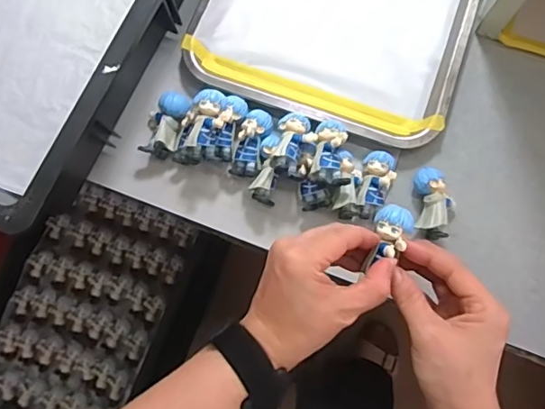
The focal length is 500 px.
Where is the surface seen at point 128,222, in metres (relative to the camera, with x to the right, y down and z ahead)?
(-0.263, 0.027, 0.960)

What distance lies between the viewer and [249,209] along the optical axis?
1.556 ft

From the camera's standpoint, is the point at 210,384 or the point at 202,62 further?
the point at 202,62

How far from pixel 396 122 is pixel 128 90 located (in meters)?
0.262

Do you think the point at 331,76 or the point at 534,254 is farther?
the point at 331,76

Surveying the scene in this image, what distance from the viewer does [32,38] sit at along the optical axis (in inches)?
19.74

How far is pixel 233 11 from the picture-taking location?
1.626 ft

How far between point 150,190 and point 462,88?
31.6 cm

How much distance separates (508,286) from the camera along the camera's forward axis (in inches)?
17.68

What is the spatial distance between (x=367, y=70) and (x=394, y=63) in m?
0.028

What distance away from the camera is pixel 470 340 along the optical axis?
32.6cm

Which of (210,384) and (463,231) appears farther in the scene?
(463,231)

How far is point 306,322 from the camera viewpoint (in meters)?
0.332

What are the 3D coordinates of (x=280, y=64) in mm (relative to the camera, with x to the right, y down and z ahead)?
(9, -146, 500)

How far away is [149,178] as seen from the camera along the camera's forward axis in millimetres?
484

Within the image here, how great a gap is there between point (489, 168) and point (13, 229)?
0.405 m

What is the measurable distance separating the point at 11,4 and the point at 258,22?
0.254 meters

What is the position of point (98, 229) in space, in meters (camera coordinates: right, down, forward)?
(-0.316, 0.038, 0.961)

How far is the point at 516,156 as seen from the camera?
1.517ft

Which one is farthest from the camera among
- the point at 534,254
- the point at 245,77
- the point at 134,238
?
the point at 134,238

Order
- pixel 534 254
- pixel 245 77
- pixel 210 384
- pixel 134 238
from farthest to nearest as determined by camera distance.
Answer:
pixel 134 238, pixel 245 77, pixel 534 254, pixel 210 384

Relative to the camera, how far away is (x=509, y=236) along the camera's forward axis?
0.453 metres

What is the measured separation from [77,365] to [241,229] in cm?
60.3
